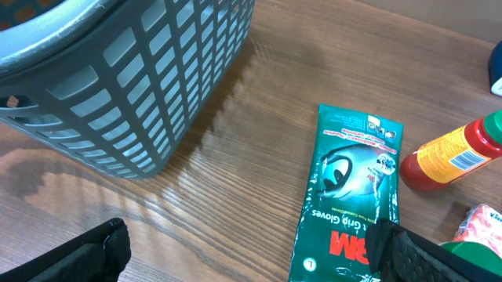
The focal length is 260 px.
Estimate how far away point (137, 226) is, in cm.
33.6
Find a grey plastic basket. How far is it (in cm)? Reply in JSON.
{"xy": [107, 89], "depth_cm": 16.7}
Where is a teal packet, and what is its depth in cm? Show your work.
Pixel: (351, 194)
Edges: (305, 192), (397, 209)
Span in the image = √((397 − 305)² + (209 − 192)²) = 94 px
Actual span ≈ 12.9 cm
Distance = focal length × actual span ÷ span in the image = 260 × 12.9 ÷ 94 = 35.7 cm
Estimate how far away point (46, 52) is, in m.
0.102
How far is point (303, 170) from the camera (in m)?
0.386
